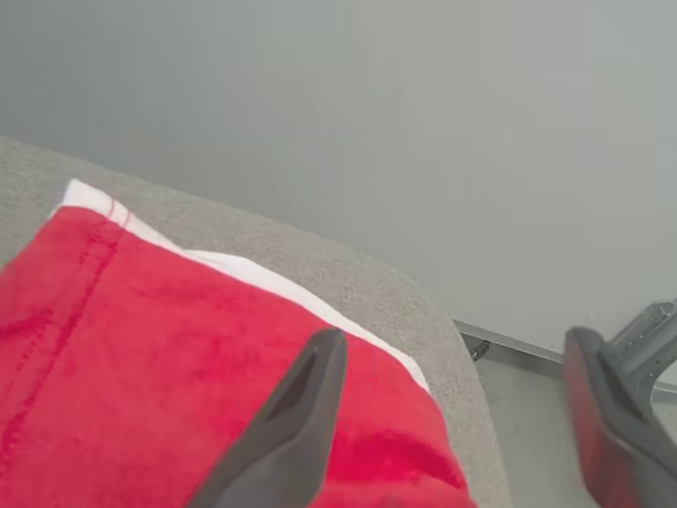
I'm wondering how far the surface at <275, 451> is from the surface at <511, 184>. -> 56.9 cm.
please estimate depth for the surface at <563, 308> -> 72.0 cm.
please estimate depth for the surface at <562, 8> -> 47.5 cm.
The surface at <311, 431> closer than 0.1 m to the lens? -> Yep.
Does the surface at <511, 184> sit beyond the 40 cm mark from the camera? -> Yep.
